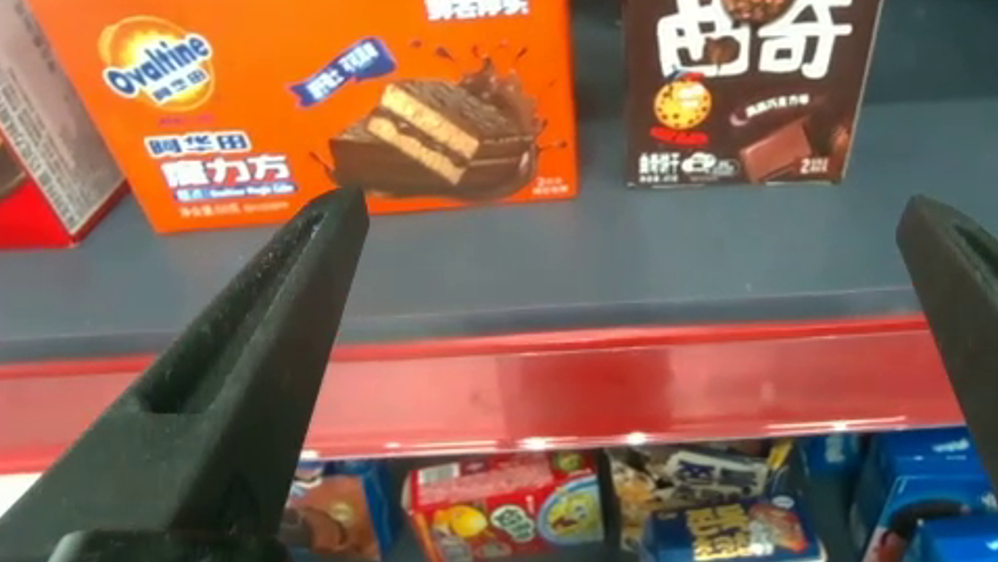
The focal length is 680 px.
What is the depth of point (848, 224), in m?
0.247
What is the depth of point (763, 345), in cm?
21.7
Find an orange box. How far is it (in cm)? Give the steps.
Location: (293, 67)
Opposite edges: (81, 96), (568, 61)
Apparent size = √((568 − 81)² + (96 − 61)²) = 488 px
Physical size ≈ 16.6 cm
Distance = focal length × physical size ÷ apparent size = 680 × 16.6 ÷ 488 = 23.1 cm
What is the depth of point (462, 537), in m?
0.537
